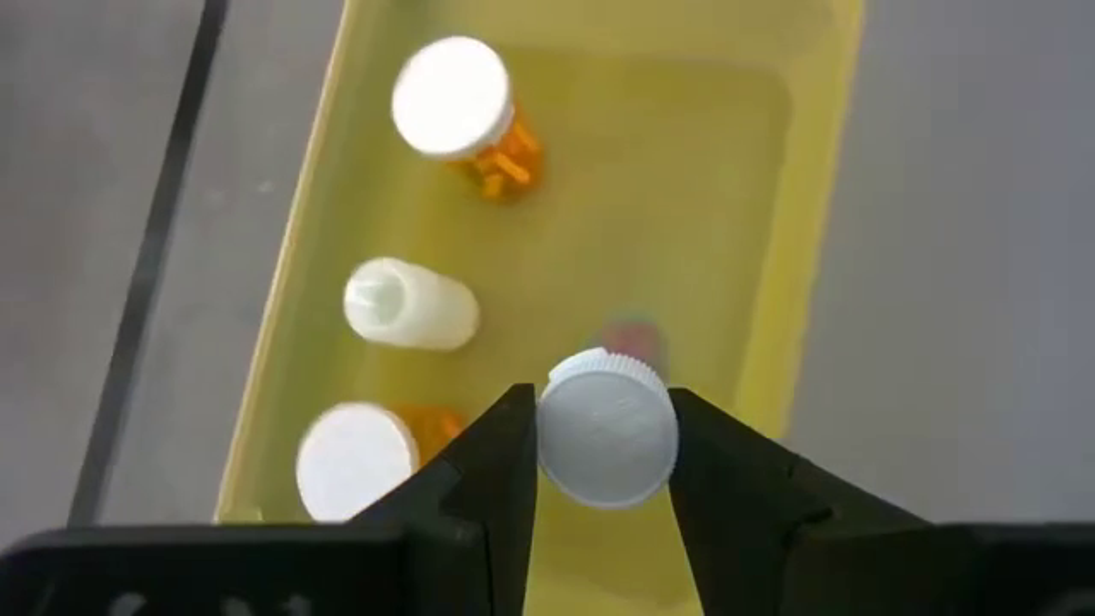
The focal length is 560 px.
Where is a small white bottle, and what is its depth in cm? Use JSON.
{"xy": [408, 307], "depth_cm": 21.5}
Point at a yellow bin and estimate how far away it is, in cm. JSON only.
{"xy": [753, 206], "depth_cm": 24.6}
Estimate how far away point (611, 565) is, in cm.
24.3
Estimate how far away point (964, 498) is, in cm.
21.8
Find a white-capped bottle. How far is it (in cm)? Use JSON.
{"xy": [606, 428], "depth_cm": 9.6}
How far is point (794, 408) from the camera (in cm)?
23.5
